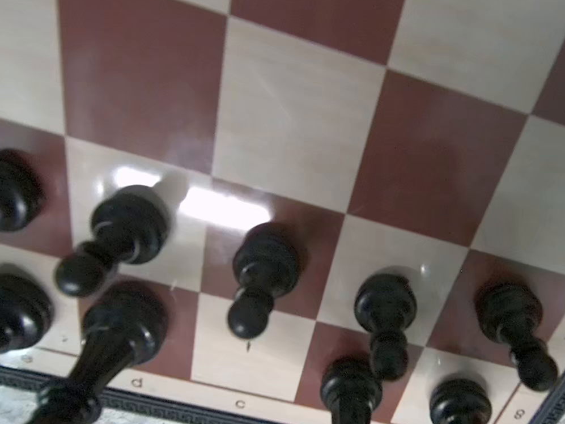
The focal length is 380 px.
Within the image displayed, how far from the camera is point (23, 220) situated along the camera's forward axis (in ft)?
0.32

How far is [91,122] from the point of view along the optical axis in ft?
0.30

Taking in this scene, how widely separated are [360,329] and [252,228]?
39 mm

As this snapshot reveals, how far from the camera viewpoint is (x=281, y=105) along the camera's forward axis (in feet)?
0.27

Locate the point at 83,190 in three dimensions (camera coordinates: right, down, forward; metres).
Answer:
(-0.044, -0.004, 0.098)

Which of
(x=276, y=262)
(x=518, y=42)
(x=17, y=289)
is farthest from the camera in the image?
(x=17, y=289)

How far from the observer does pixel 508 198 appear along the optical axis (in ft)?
0.26

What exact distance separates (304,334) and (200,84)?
0.206 ft

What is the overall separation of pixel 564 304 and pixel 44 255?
0.13 m

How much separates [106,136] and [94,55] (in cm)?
1.5

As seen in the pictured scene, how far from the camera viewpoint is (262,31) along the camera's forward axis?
7.7cm

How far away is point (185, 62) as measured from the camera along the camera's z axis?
0.08m

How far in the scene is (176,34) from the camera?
8.0cm

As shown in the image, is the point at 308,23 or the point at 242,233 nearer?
the point at 308,23

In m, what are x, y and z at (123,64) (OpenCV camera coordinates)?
(-0.030, -0.027, 0.085)

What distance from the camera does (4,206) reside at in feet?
0.31

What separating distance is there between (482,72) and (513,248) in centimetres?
4.0

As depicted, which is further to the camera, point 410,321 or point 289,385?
point 289,385

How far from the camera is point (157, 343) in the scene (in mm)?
107

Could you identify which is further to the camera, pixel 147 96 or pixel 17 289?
pixel 17 289

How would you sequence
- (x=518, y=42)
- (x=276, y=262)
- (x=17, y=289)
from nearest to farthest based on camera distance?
1. (x=518, y=42)
2. (x=276, y=262)
3. (x=17, y=289)

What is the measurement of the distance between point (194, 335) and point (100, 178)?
0.147ft

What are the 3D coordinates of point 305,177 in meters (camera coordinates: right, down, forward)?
(0.006, -0.007, 0.087)
